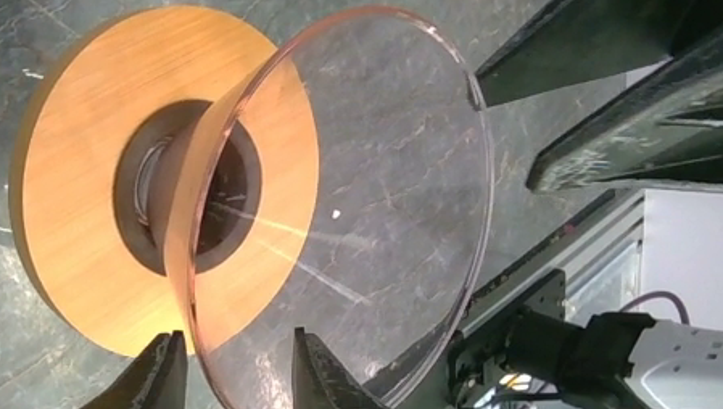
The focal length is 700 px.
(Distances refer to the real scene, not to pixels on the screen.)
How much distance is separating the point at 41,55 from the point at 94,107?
15.4cm

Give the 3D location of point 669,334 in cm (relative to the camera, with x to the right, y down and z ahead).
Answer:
(24.7, 10.8, 60.9)

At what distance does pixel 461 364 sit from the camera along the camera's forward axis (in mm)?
667

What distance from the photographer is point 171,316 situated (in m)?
0.234

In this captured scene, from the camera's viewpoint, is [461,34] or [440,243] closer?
[440,243]

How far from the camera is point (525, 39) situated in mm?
226

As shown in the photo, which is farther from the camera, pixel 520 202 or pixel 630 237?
pixel 630 237

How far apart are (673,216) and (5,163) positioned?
814 millimetres

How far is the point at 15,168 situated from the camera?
189 millimetres

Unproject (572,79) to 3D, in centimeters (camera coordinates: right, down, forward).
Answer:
(6.7, -4.0, 24.6)

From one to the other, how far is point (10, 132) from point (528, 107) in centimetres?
48.8

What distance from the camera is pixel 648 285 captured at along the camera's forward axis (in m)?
0.979

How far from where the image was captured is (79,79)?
0.195 m

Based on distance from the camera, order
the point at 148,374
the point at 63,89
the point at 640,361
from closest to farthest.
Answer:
the point at 148,374 → the point at 63,89 → the point at 640,361

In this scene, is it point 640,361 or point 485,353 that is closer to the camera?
point 640,361

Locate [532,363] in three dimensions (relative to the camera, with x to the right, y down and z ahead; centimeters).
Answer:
(16.0, 15.3, 69.1)

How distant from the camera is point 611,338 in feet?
2.112

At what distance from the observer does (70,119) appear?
7.65 inches

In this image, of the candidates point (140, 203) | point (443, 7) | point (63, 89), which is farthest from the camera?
point (443, 7)

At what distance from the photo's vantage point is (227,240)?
0.246 meters

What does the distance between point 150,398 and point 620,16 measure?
196 mm

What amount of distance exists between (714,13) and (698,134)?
0.051m

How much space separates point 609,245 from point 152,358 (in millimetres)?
827
